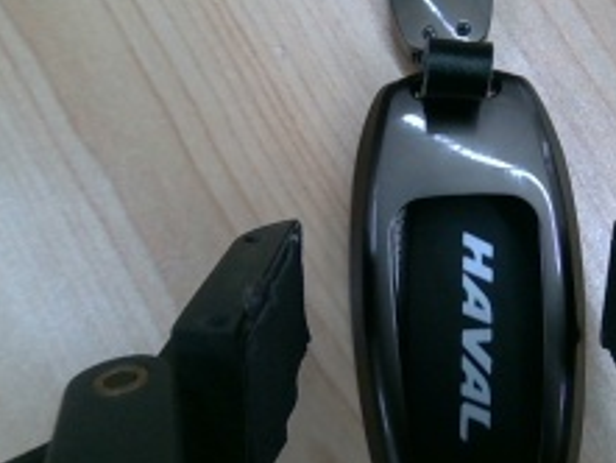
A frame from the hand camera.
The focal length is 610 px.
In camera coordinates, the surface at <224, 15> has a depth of 134 mm.
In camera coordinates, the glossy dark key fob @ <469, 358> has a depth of 102 mm.
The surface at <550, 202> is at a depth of 99 mm.
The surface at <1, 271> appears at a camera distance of 138 mm.
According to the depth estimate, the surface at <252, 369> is 72 mm from the camera.
